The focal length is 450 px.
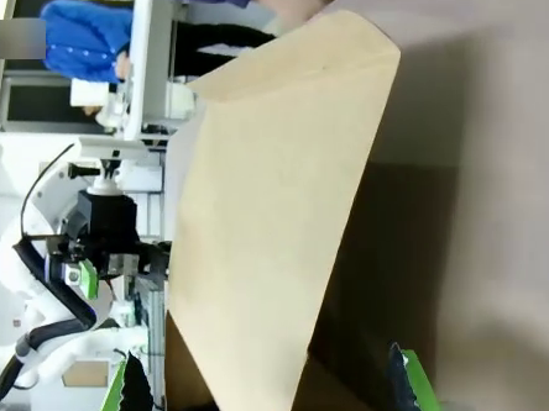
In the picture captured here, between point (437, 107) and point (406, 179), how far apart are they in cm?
4.0

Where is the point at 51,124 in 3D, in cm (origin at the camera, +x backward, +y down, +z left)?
(-542.2, -112.2, 295.8)

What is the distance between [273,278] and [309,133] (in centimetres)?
6.3

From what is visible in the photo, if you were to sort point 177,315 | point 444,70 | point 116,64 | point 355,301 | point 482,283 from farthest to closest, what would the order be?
point 116,64
point 177,315
point 355,301
point 444,70
point 482,283

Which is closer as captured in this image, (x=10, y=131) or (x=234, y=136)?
(x=234, y=136)

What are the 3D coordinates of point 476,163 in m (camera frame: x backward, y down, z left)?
(-0.179, -0.019, -0.086)

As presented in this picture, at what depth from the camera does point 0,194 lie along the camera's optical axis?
5062 millimetres

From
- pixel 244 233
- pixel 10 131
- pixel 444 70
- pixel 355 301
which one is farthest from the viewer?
pixel 10 131

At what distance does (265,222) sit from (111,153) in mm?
292

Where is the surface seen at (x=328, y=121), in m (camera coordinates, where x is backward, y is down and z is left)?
(-0.177, -0.034, -0.022)

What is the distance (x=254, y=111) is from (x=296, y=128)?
64 mm

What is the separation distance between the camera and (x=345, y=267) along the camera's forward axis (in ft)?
0.90

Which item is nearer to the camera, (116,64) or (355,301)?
(355,301)

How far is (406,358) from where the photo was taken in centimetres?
12.4

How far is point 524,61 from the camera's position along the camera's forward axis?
152 mm

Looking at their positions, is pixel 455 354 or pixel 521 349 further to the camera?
pixel 455 354

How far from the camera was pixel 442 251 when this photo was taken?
0.645ft

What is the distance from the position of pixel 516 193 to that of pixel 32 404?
20.092 feet

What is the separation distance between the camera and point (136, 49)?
1570 mm

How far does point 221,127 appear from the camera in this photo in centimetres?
31.1

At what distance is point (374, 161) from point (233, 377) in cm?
14.0

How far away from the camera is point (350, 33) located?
16.0 cm

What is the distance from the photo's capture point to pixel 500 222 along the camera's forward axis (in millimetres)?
166
